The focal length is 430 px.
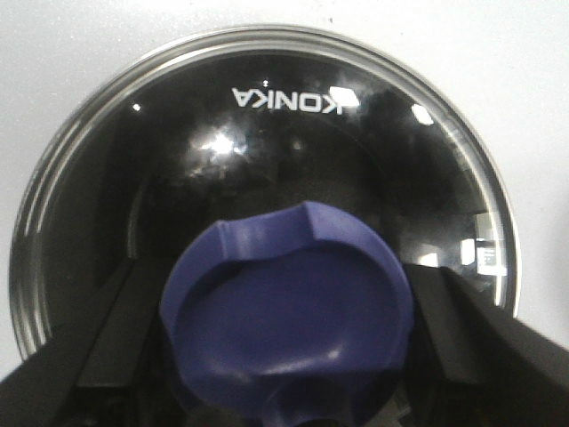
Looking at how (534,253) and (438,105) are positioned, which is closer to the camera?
(438,105)

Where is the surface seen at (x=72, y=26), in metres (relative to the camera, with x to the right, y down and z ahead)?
(-0.109, -0.086, 0.225)

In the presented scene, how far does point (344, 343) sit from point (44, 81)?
8.34 inches

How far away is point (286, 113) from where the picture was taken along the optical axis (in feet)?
0.53

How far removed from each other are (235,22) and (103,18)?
0.221 ft

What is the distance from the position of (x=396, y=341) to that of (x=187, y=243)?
10.1 centimetres

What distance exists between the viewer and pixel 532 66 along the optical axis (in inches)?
9.54

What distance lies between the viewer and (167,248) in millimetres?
167

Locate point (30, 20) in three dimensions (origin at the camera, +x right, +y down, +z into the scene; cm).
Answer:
(-13.0, -8.9, 22.4)

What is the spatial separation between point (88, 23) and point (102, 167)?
115 mm

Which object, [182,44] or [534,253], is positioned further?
[534,253]

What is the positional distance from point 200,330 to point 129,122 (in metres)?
0.09

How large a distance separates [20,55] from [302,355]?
0.22m

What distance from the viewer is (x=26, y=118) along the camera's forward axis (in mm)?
226

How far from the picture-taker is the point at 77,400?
0.228 feet

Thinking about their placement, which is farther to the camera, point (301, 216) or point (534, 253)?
point (534, 253)

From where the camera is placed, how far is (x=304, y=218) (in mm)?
84

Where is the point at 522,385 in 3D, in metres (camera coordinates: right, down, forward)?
(0.038, 0.031, 0.070)

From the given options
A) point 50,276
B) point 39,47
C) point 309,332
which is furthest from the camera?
point 39,47

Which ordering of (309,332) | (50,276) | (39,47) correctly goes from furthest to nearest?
(39,47), (50,276), (309,332)

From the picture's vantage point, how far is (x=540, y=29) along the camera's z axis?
242 mm

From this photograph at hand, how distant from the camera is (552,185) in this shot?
24.6 cm

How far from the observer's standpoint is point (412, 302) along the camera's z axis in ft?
0.30
